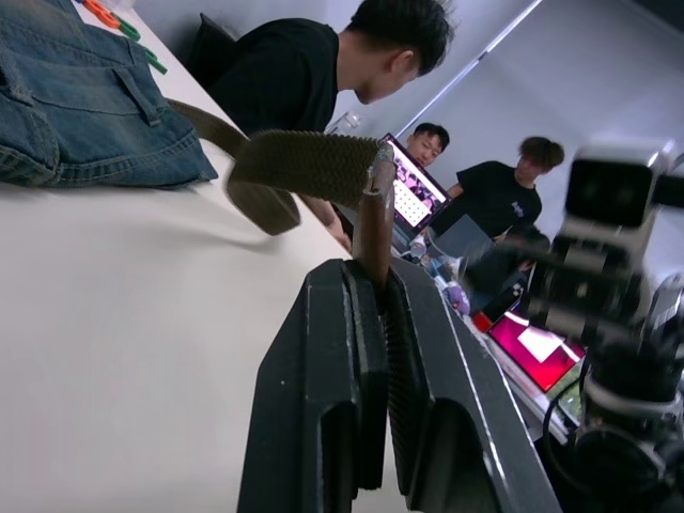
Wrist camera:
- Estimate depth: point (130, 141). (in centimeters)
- 31.5 centimeters
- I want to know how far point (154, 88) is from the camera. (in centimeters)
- 38.1 centimeters
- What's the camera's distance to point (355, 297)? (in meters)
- 0.072 meters
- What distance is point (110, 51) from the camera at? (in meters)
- 0.396 meters
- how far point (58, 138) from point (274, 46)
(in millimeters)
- 681 millimeters
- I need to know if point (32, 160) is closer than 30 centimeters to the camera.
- yes
